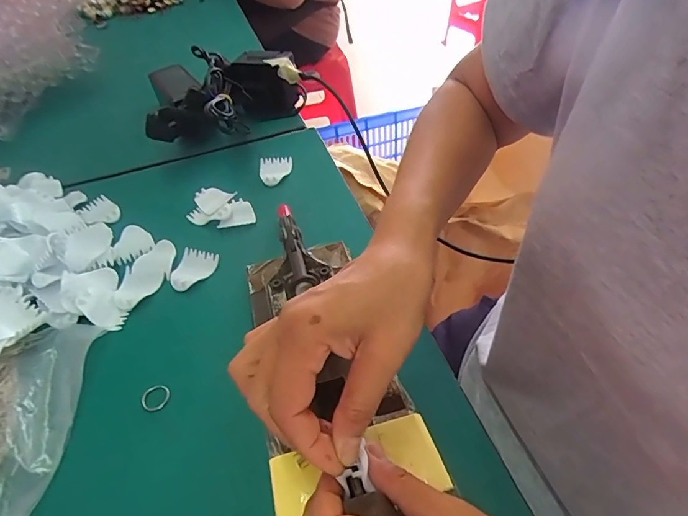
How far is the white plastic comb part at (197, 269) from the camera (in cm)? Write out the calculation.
Edges: (204, 251), (181, 292)
Physical size ≈ 4.7 cm
Size in the image = √((204 - 181)² + (292 - 251)²) = 47 px
Focal length ≈ 430 px
Distance from the camera = focal length × physical size / size in the image = 430 × 4.7 / 47 = 43.0 cm
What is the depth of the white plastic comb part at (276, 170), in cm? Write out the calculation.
Edges: (259, 170), (291, 170)
Physical size ≈ 4.0 cm
Size in the image = 291 - 259 = 32 px
Distance from the camera = focal length × physical size / size in the image = 430 × 4.0 / 32 = 53.8 cm
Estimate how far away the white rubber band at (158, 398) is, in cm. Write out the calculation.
Edges: (140, 398), (170, 398)
Physical size ≈ 2.3 cm
Size in the image = 170 - 140 = 30 px
Distance from the camera = focal length × physical size / size in the image = 430 × 2.3 / 30 = 33.0 cm
